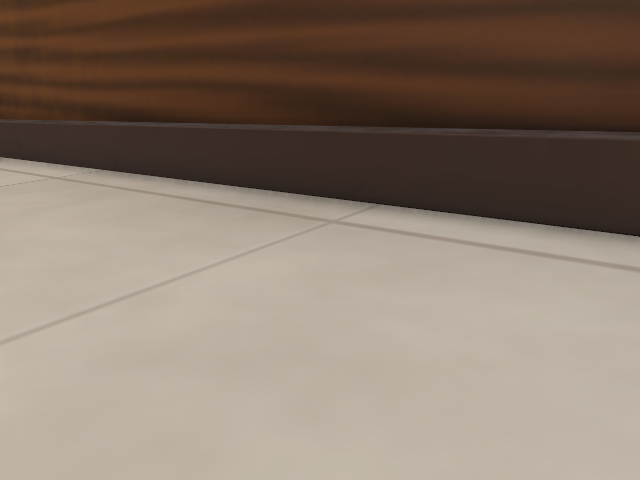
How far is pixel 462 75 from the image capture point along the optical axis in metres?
0.483

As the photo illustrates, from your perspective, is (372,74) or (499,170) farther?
(372,74)

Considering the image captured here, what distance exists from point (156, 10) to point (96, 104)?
9.11 inches

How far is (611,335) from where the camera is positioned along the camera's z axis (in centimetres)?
23.7

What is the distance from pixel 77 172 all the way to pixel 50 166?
0.116 metres

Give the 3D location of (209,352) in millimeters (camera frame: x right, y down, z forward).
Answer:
(-50, 51, 235)

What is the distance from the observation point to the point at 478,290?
29.3cm

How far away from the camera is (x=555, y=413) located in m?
0.184

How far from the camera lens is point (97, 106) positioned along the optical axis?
2.877ft

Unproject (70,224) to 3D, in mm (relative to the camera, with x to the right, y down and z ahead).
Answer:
(-228, -14, 478)

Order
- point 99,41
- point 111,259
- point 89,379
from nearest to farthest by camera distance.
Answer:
point 89,379
point 111,259
point 99,41

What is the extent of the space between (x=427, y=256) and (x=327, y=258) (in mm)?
68

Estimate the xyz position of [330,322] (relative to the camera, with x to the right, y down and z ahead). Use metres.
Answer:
(0.005, 0.041, 0.261)

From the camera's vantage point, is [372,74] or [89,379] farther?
[372,74]

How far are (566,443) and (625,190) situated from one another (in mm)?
270

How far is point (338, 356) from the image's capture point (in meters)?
0.228

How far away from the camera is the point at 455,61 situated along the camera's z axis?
1.588ft

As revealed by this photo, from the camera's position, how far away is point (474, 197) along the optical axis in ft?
1.467

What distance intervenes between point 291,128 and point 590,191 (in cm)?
30.5

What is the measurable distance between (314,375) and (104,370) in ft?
0.297

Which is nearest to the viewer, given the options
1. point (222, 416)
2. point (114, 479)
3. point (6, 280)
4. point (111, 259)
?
point (114, 479)

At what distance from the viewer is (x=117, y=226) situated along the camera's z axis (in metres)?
0.465

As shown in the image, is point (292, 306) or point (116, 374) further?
point (292, 306)
